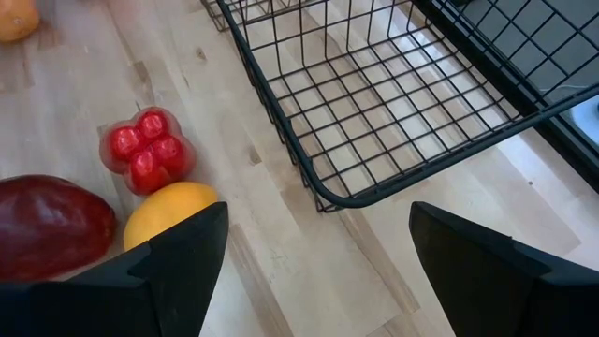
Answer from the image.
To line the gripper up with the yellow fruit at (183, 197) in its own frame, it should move 9.5 cm left and 4.5 cm down.
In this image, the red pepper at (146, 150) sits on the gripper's left.
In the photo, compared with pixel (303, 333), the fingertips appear higher.
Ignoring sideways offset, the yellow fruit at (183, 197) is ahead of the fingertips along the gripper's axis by 10.6 cm.
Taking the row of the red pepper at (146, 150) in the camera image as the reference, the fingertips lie below it.
